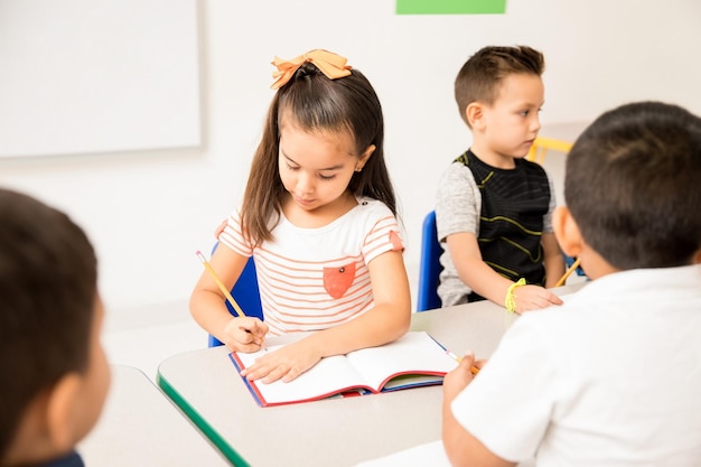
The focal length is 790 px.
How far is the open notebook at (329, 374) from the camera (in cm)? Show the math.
Edges: (242, 377), (448, 351)
Actual span ~ 32.9 cm
Span in pixels = sqrt((448 - 242)**2 + (377 - 351)**2) = 208 px
Distance = focal length * actual span / span in pixels = 790 * 32.9 / 208 = 125.0 cm
